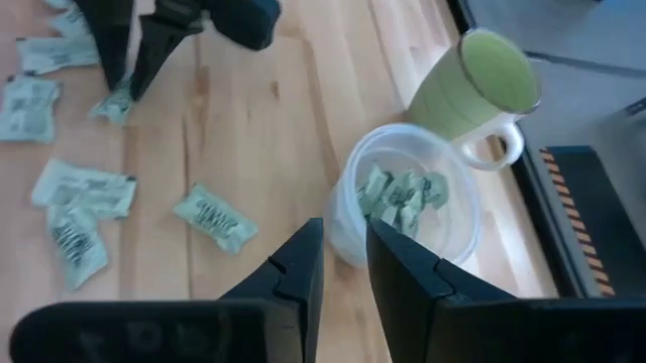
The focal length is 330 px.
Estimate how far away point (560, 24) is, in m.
2.484
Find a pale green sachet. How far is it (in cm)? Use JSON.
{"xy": [212, 216], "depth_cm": 24.5}
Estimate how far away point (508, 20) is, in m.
2.247
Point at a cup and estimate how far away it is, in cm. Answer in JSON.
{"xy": [478, 92], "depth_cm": 25.9}
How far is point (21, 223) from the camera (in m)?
0.210
